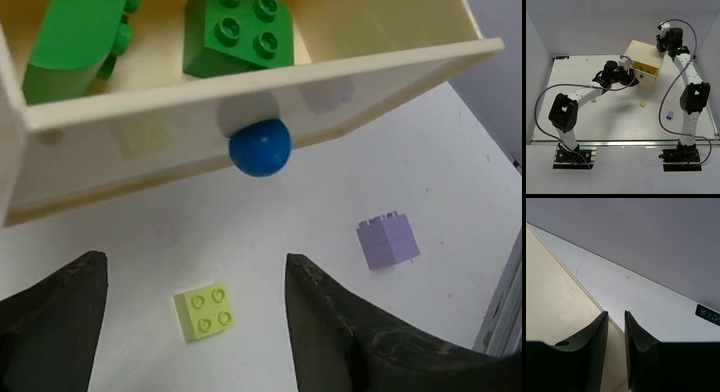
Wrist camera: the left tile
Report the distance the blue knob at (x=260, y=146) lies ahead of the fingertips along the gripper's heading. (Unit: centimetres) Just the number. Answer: 1.8
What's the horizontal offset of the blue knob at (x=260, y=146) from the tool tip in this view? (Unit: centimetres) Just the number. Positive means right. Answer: 1.9
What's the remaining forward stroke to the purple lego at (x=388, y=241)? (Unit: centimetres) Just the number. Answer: 15.2
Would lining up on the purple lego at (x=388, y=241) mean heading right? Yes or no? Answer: yes
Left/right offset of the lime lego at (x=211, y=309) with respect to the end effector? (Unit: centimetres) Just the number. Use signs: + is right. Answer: 0.5
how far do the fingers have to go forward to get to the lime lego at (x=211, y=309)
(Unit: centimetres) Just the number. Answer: 7.0
